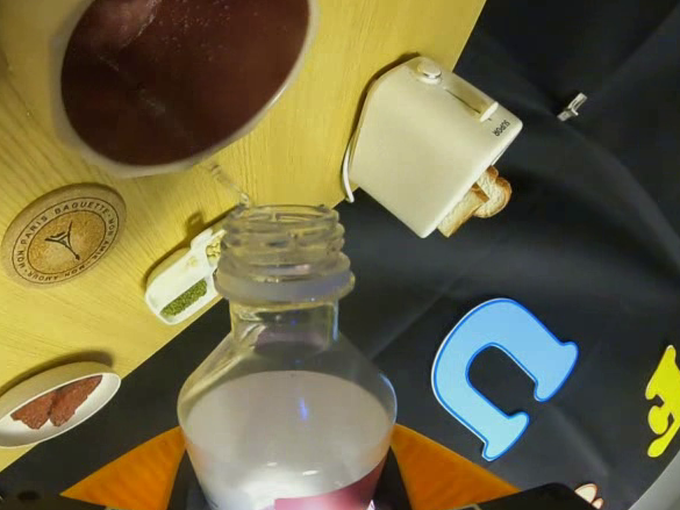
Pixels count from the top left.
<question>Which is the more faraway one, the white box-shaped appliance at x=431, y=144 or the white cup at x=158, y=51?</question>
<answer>white box-shaped appliance</answer>
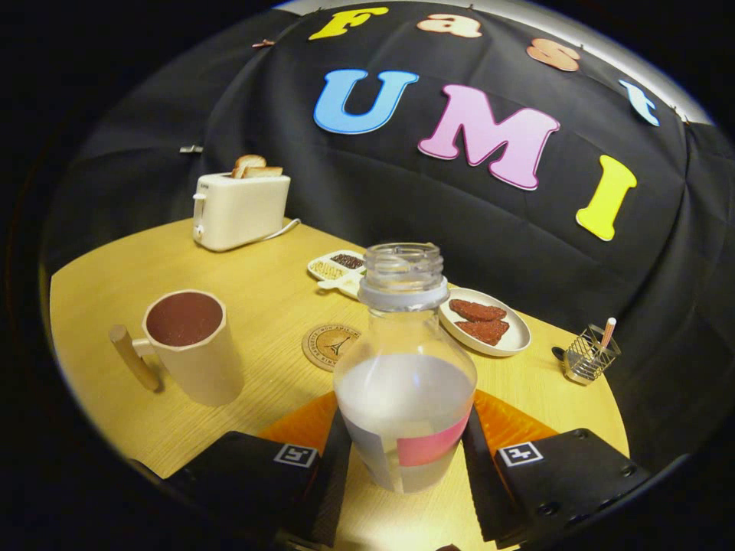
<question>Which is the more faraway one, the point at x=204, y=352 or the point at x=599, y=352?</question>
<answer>point at x=599, y=352</answer>
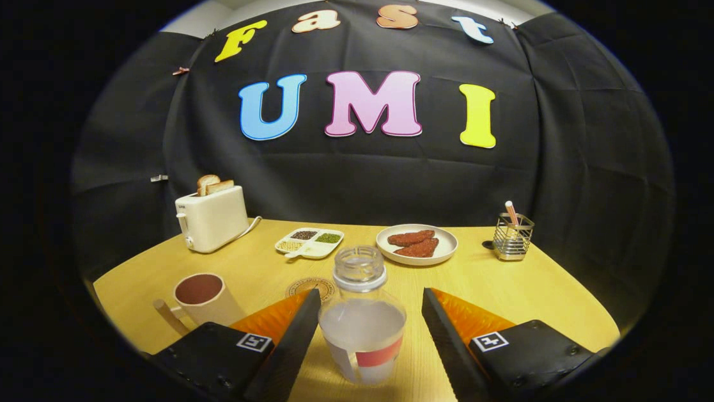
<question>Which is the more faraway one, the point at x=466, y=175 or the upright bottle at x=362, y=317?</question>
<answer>point at x=466, y=175</answer>
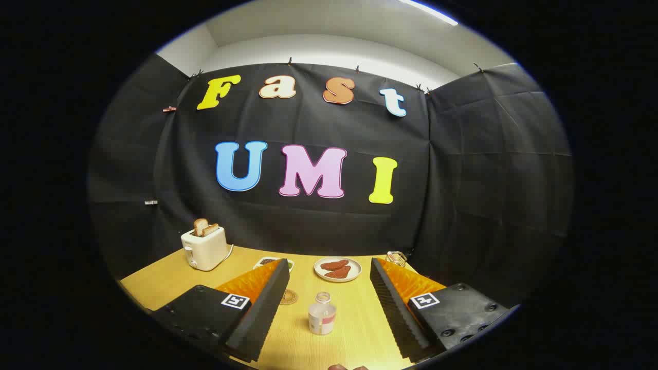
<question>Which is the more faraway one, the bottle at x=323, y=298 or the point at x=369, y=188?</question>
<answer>point at x=369, y=188</answer>
